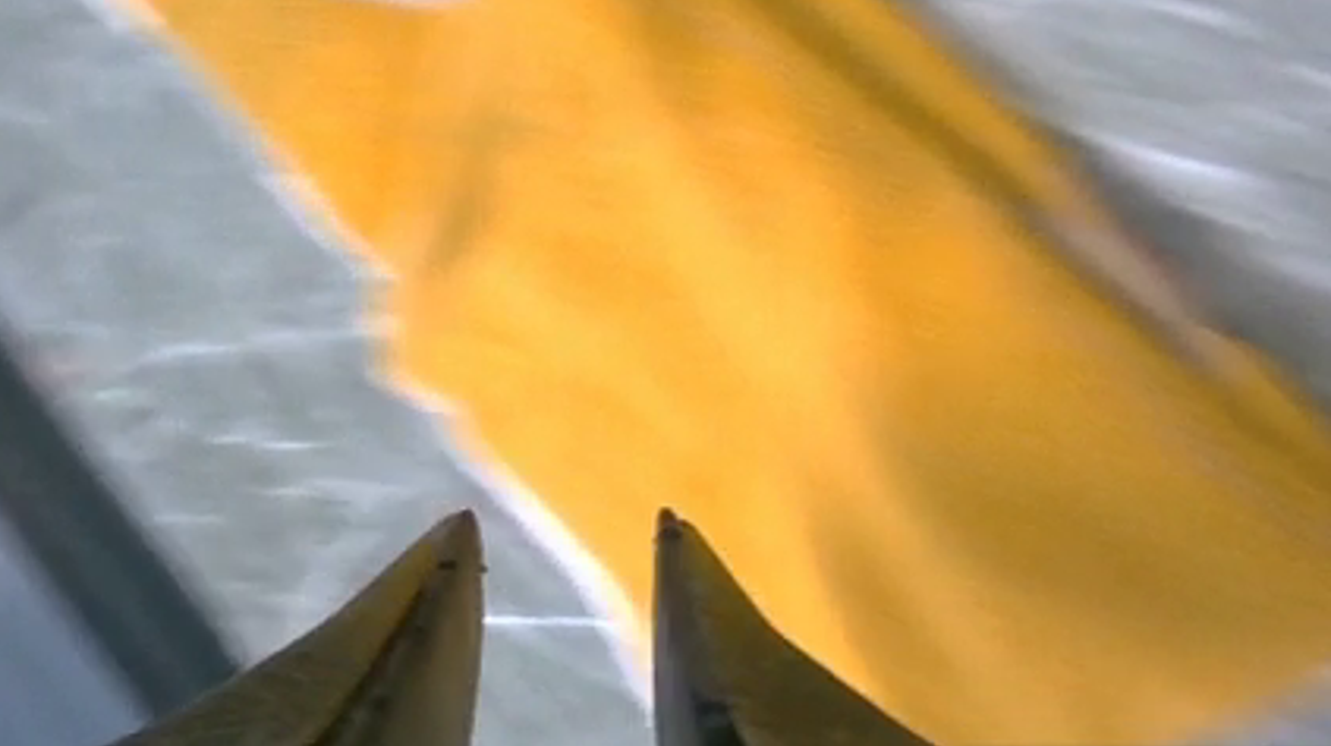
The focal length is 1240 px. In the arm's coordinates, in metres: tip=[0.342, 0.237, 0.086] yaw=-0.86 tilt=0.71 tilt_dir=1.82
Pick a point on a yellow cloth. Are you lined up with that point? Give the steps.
Yellow cloth: pixel (731, 259)
Where the gripper would land if it went straight down: (819, 338)
Error right in the picture ≈ -0.017 m
Error up in the picture ≈ 0.008 m
Picture right, in the arm's axes = (cos(yaw), sin(yaw)) = (cos(-0.86), sin(-0.86)) = (0.652, -0.758)
Picture up, in the arm's axes = (-sin(yaw), cos(yaw)) = (0.758, 0.652)
Move = error right × picture right + error up × picture up = -0.017 × (0.652, -0.758) + 0.008 × (0.758, 0.652) = (-0.005, 0.018) m
Goal = tip + move = (0.342, 0.237) + (-0.005, 0.018) = (0.337, 0.255) m
Length of the move = √((-0.005)² + 0.018²) = 0.019 m
Lined up (within 0.02 m)? 0.019 < 0.02, so yes
